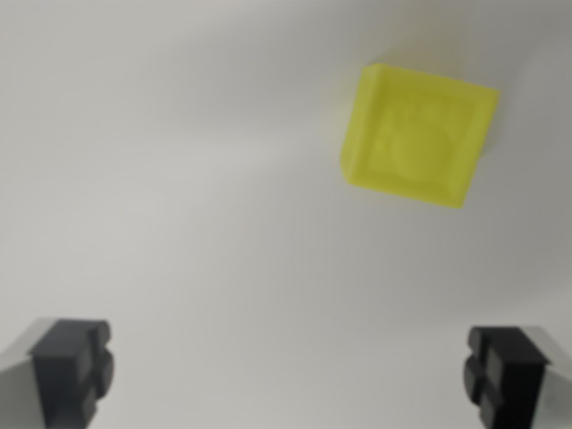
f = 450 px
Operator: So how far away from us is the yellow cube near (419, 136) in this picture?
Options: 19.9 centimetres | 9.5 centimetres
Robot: 19.9 centimetres
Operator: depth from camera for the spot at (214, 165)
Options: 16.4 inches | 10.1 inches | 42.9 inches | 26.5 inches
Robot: 10.1 inches
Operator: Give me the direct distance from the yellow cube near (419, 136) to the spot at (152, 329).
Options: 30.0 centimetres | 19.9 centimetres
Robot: 19.9 centimetres
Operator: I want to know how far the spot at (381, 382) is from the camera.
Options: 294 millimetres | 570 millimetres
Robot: 294 millimetres
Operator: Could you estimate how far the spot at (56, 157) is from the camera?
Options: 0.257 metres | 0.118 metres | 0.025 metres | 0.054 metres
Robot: 0.257 metres
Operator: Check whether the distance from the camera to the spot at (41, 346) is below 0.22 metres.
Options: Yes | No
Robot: Yes
